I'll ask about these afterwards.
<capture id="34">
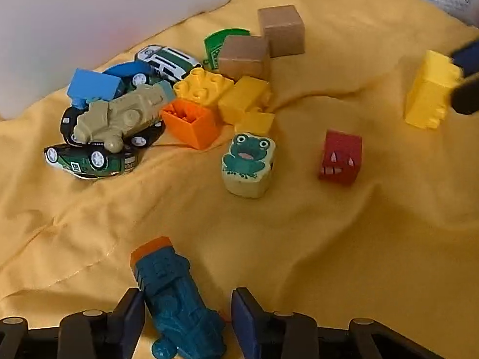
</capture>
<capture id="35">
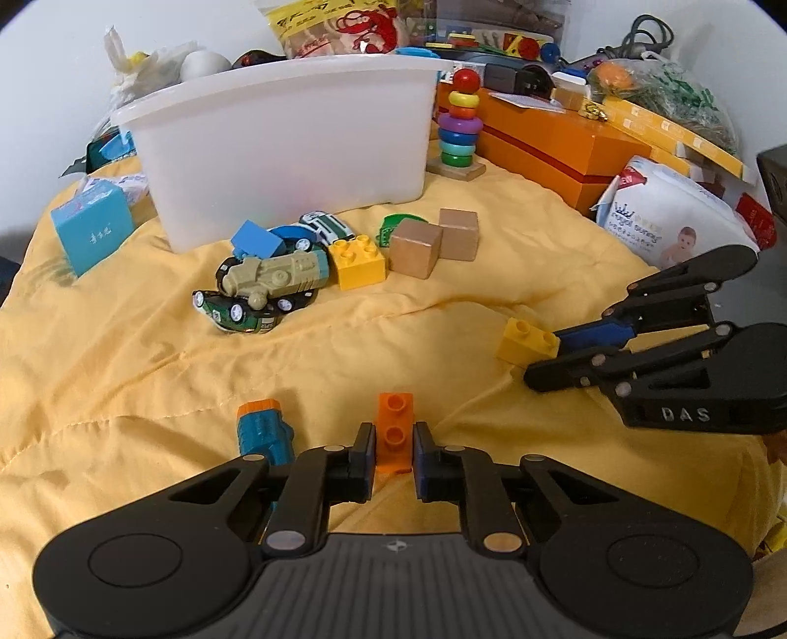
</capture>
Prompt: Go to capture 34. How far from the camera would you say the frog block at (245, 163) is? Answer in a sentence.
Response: I'd estimate 18.6 cm.

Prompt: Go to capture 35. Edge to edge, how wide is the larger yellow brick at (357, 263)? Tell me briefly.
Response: About 3.3 cm, judging by the image.

